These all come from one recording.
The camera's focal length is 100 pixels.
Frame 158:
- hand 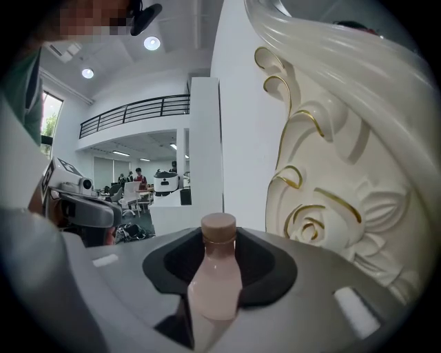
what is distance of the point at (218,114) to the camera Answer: The depth is 0.75 m.
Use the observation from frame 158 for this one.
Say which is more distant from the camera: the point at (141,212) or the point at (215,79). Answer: The point at (141,212) is the more distant one.
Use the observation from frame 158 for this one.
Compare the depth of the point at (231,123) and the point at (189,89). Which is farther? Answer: The farther one is the point at (189,89).
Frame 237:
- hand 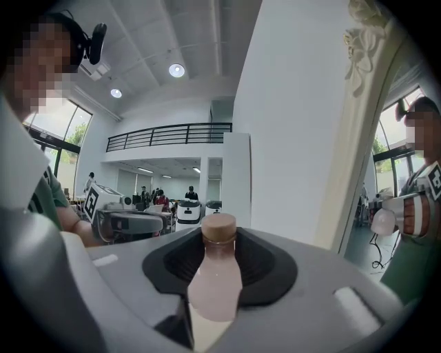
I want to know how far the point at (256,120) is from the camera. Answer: I'd say 0.71 m.
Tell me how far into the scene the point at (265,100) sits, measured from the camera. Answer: It's about 0.49 m away.
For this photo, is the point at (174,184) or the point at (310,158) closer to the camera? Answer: The point at (310,158) is in front.
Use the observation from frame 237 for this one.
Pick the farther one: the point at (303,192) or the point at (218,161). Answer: Looks like the point at (218,161).
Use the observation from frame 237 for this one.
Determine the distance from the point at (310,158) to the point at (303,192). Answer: Somewhere around 0.09 m.
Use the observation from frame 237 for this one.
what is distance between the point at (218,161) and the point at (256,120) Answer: Around 2.80 m.
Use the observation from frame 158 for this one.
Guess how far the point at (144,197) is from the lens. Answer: Roughly 2.35 m from the viewpoint.
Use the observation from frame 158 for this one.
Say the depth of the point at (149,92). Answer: That's 2.65 m.
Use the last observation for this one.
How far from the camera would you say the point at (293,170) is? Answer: I'd estimate 0.29 m.
